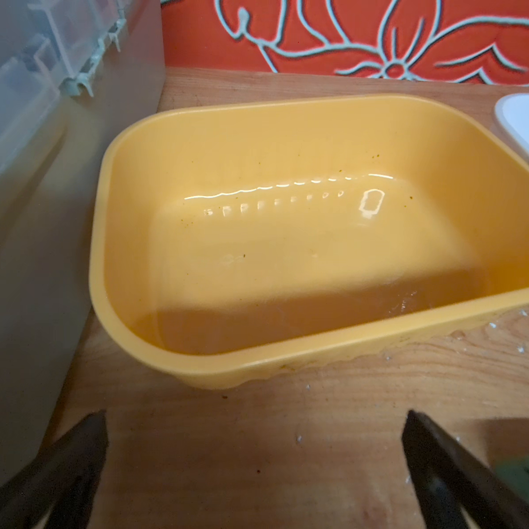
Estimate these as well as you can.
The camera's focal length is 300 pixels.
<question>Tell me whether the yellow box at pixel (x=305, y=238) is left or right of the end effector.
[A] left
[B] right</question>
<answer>B</answer>
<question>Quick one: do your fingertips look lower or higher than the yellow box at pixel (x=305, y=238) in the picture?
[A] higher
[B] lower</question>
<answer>B</answer>
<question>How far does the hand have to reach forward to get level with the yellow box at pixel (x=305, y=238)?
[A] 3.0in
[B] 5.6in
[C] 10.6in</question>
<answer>B</answer>
